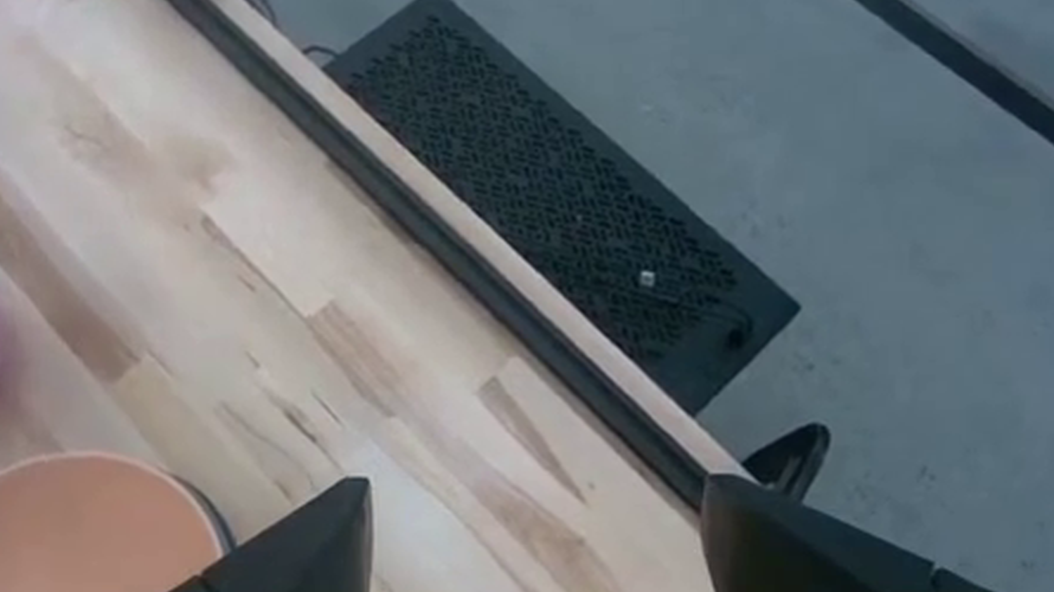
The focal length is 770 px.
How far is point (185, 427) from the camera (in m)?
0.51
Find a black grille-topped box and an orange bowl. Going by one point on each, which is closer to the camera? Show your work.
Black grille-topped box: pixel (664, 285), depth ≈ 84.9 cm
Orange bowl: pixel (65, 543), depth ≈ 45.4 cm
Compare the depths: 45.4 < 84.9
Closer to the camera: orange bowl
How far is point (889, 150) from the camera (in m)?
1.62
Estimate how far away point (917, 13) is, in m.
1.73
